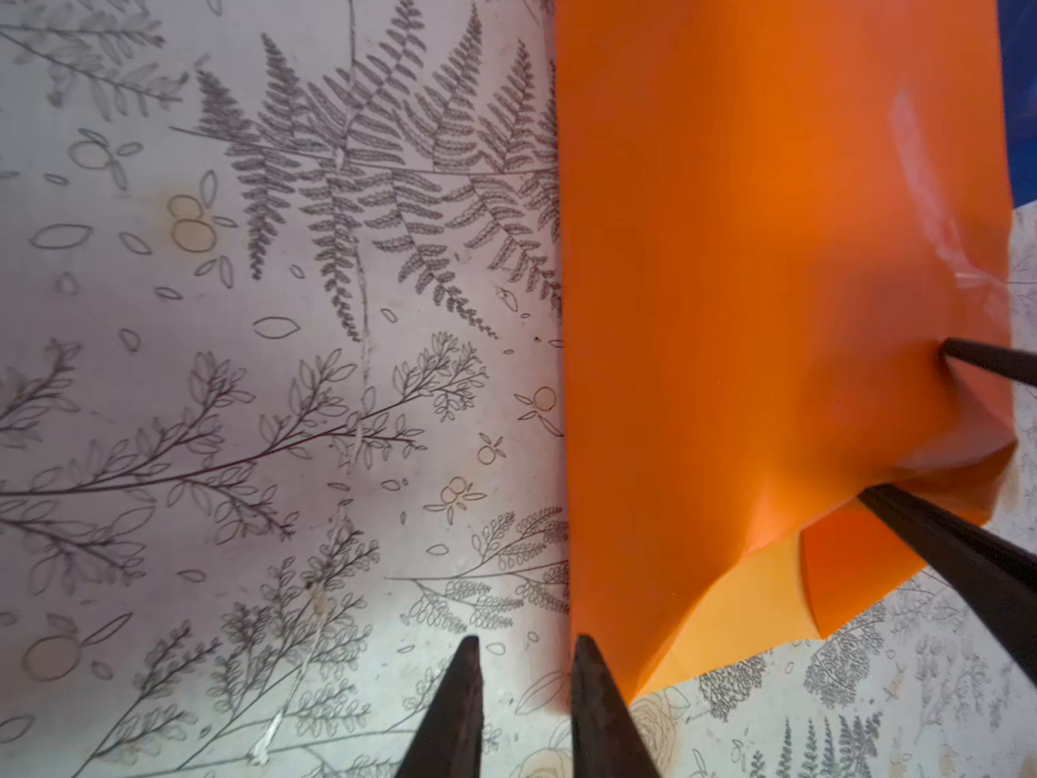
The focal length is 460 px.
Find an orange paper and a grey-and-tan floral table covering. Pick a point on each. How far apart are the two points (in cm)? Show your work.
Orange paper: at (789, 196), depth ~ 10.9 cm
Grey-and-tan floral table covering: at (225, 331), depth ~ 11.7 cm
Offset across the image ~ 14.2 cm
Depth offset = 11.7 - 10.9 = 0.8 cm
Straight-line distance = sqrt(offset across the image**2 + depth offset**2) = sqrt(14.2**2 + 0.8**2) = 14.2 cm
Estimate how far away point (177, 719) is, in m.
0.110
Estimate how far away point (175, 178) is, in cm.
11.4
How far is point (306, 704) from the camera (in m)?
0.123
